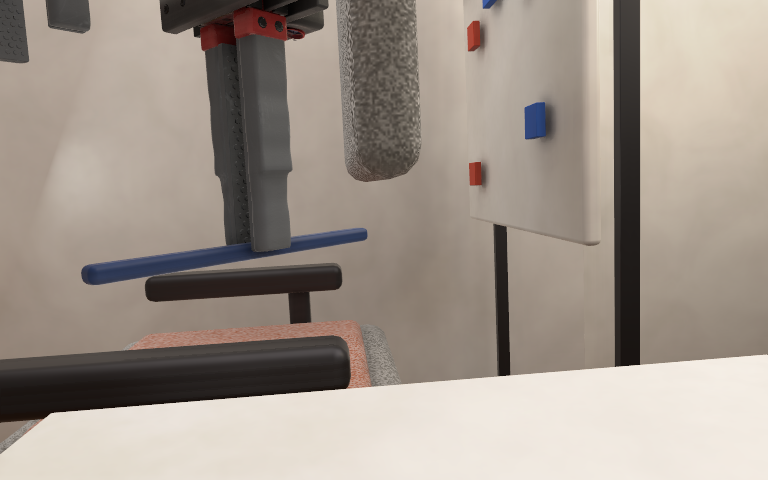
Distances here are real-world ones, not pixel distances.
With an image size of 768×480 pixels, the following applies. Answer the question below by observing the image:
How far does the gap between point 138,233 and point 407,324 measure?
1018mm

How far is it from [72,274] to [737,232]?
2584mm

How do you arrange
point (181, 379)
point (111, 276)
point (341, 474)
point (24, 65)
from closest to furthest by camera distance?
point (111, 276), point (341, 474), point (181, 379), point (24, 65)

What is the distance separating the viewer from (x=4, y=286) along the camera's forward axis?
73.67 inches

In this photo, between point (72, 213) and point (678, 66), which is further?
point (678, 66)

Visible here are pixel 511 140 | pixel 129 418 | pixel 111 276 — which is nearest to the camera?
pixel 111 276

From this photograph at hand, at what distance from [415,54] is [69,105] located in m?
1.625

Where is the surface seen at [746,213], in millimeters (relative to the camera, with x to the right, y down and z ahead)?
(1498, -110, 2226)

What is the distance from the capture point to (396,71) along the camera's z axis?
64.9 centimetres

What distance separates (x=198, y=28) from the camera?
0.278 meters

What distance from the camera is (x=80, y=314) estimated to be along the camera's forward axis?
190.4cm

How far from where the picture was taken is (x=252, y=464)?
0.365 m

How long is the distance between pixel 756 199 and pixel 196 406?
2.464 m

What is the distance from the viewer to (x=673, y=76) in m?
2.139

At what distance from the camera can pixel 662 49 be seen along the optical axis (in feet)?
6.970

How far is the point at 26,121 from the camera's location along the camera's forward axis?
1825 mm

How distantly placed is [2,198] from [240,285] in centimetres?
117.9

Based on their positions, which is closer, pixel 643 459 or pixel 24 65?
pixel 643 459

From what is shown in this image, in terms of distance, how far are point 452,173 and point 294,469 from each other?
5.565 ft

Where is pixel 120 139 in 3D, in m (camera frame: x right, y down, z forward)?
(-0.909, -0.347, 1.858)

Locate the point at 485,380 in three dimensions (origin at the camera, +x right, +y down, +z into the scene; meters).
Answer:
(0.094, 0.129, 0.496)

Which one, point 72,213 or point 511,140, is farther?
point 72,213

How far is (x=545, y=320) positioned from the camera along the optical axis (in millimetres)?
2065
